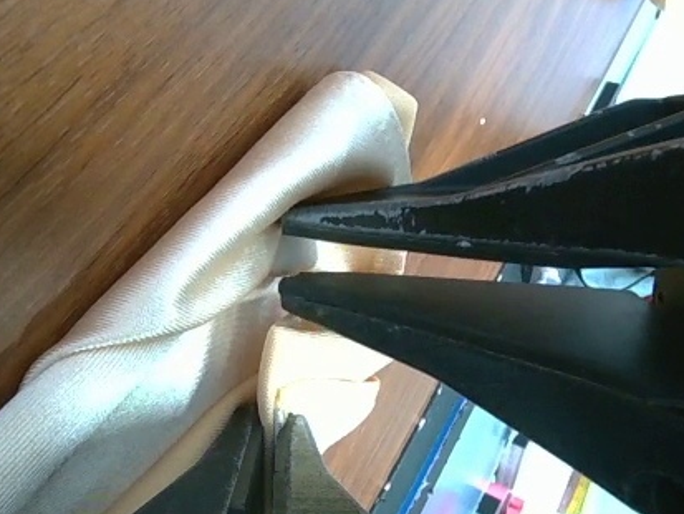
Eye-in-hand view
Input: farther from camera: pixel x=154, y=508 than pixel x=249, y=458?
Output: No.
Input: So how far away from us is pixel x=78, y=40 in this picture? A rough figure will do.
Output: 8 cm.
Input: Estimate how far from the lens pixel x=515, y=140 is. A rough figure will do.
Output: 33 cm.
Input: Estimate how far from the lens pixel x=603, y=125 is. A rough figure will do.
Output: 13 cm.
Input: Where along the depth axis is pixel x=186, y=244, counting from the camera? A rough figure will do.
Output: 11 cm.
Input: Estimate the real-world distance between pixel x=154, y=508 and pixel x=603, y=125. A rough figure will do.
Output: 11 cm.
